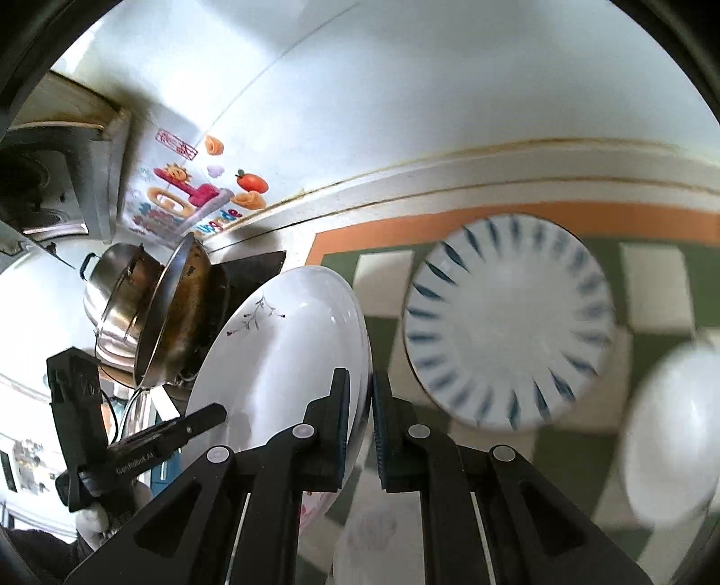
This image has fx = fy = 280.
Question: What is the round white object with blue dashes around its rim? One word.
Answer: Plate

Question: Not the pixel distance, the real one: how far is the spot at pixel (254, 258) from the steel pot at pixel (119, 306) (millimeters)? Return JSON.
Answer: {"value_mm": 418}

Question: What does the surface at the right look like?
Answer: It has a green and cream checkered pattern with an orange border.

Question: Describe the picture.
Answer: A black gripper holds a white oval dish with a floral design above a checkered surface with other white dishes, with metal pots off to the left.

